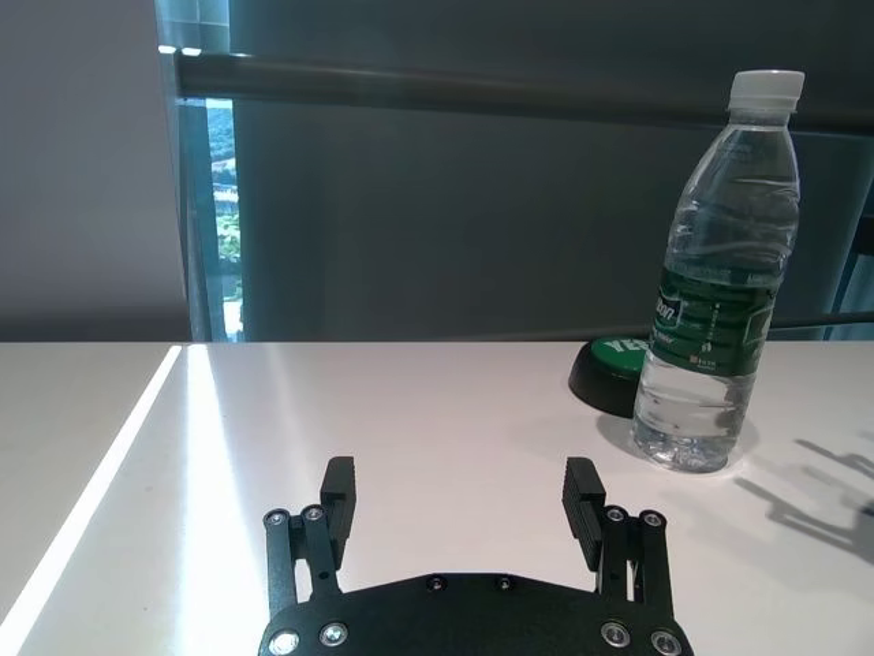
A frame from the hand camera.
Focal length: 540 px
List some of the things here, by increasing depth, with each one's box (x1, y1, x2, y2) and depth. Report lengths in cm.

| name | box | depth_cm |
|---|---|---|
| clear plastic water bottle | [634, 71, 804, 473] | 27.3 |
| green and black button | [568, 336, 647, 418] | 38.3 |

